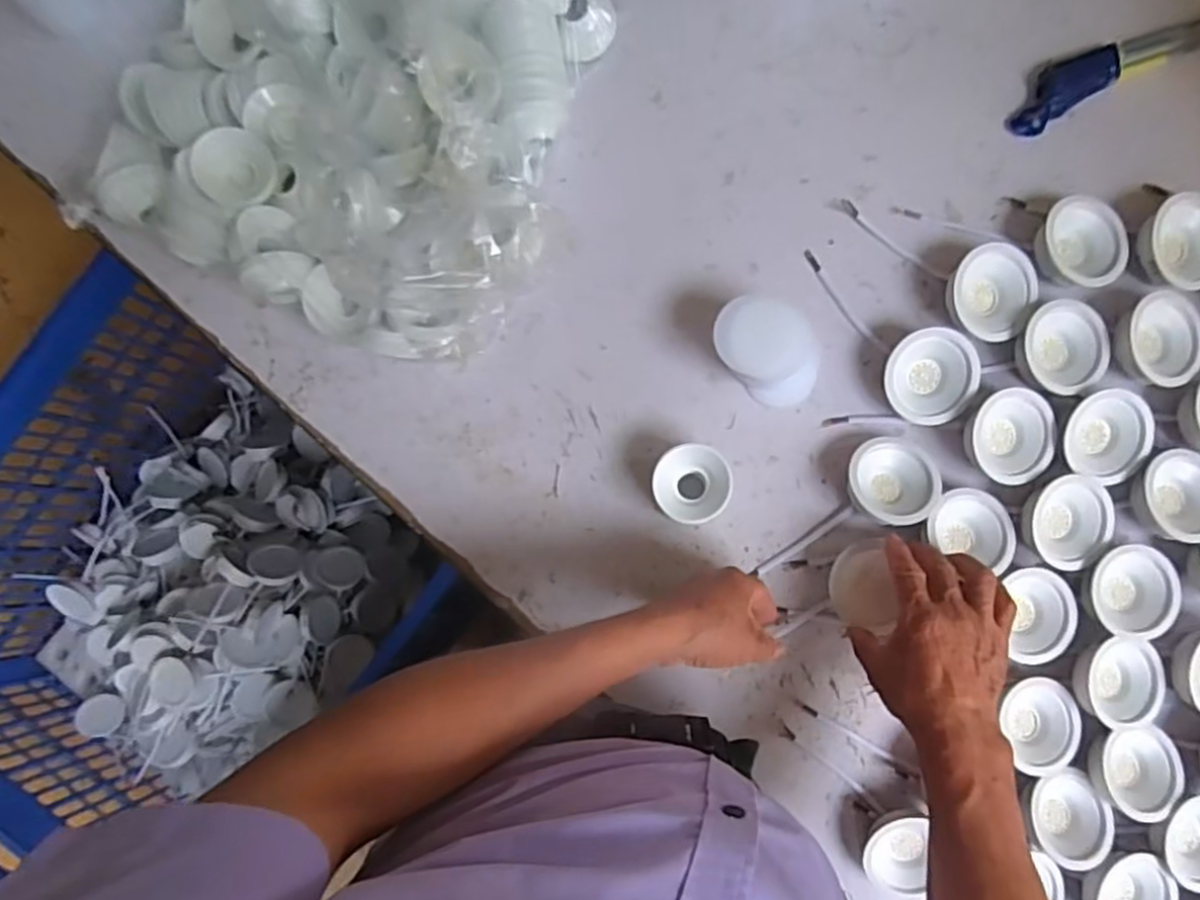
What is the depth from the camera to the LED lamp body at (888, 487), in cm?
56.2
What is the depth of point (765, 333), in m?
0.52
